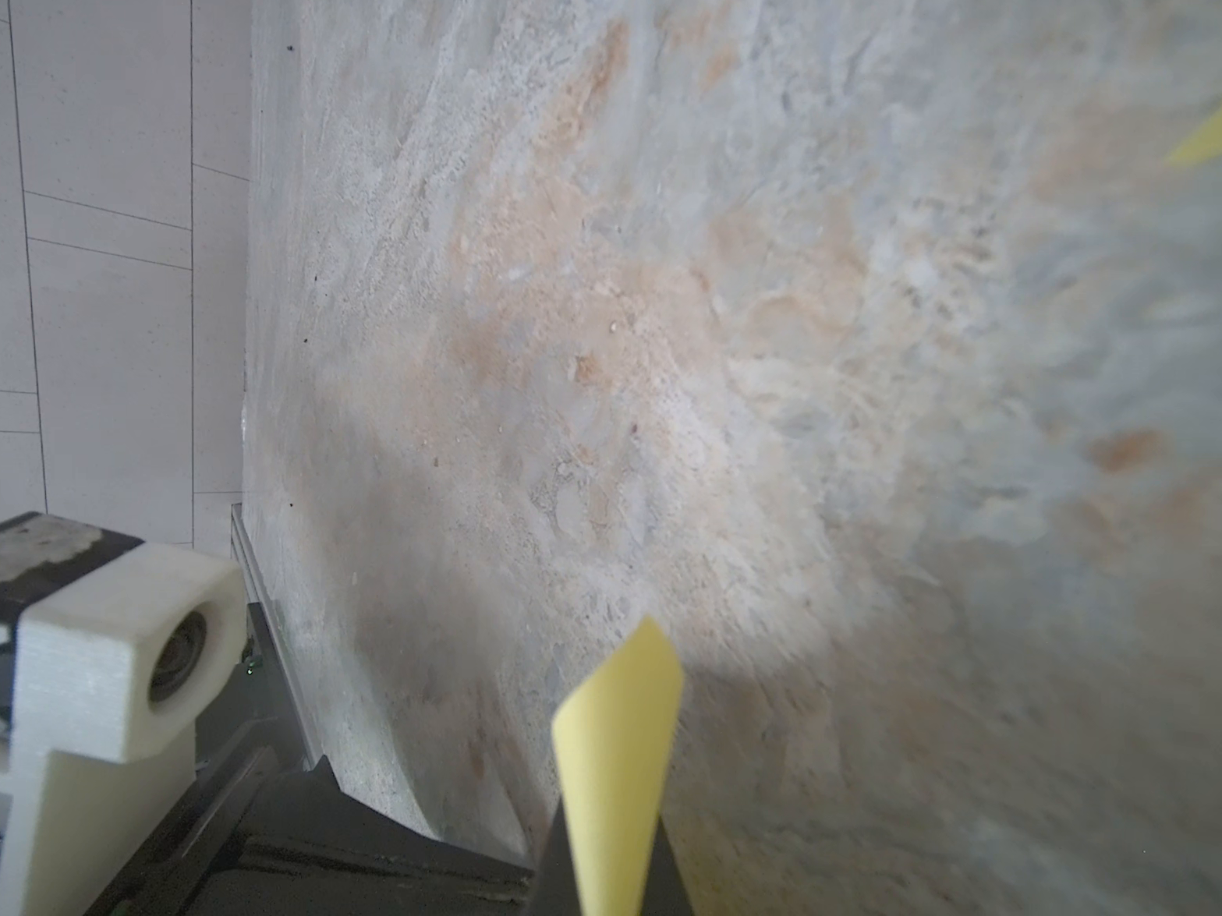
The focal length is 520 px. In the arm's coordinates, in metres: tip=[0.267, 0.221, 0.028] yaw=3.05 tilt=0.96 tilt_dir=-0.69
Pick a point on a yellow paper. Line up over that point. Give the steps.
Yellow paper: at (637, 726)
Going straight down, the gripper lands at: (673, 744)
Gap right in the picture ≈ 0.014 m (measured parallel to the ground, though from here the point appears left of the landing spot)
Gap up in the picture ≈ 0.013 m
Picture right, in the arm's axes = (cos(yaw), sin(yaw)) = (cos(3.05), sin(3.05)) = (-0.996, 0.091)
Picture up, in the arm's axes = (-sin(yaw), cos(yaw)) = (-0.091, -0.996)
Move = gap right × picture right + gap up × picture up = 0.014 × (-0.996, 0.091) + 0.013 × (-0.091, -0.996) = (-0.015, -0.012) m
Goal = tip + move = (0.267, 0.221) + (-0.015, -0.012) = (0.252, 0.209) m
Distance to move = √((-0.015)² + (-0.012)²) = 0.019 m
Lined up already (within 0.02 m)? 0.019 < 0.02, so yes
